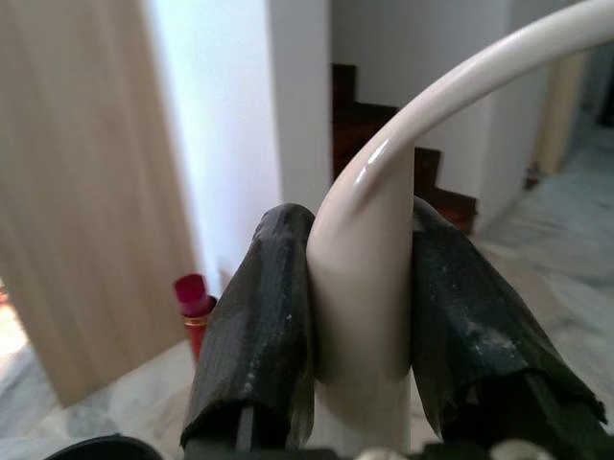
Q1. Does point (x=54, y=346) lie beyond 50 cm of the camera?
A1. Yep.

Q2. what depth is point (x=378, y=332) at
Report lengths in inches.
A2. 2.7 in.

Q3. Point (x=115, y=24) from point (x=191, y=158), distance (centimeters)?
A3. 31.8 cm.

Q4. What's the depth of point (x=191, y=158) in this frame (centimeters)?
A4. 91.5 cm.

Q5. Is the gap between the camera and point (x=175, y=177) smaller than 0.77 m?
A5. Nope.

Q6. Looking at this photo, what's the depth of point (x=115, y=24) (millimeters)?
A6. 839 mm.

